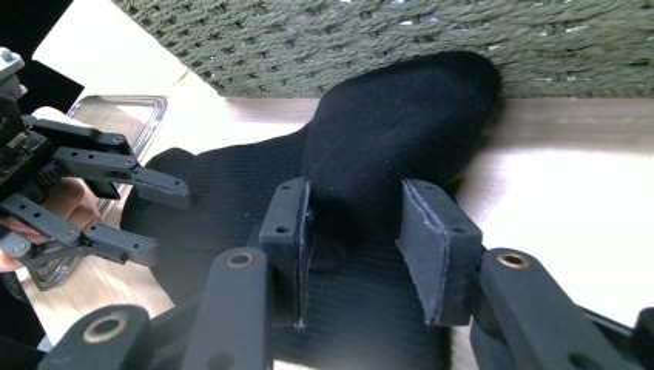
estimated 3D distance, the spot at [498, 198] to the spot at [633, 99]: 5.6 centimeters
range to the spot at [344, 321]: 12.3 centimeters
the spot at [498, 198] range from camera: 12.8 centimeters
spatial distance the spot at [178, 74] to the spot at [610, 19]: 34.7 centimeters
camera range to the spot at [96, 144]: 22.2 centimeters
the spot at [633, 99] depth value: 11.8 centimeters
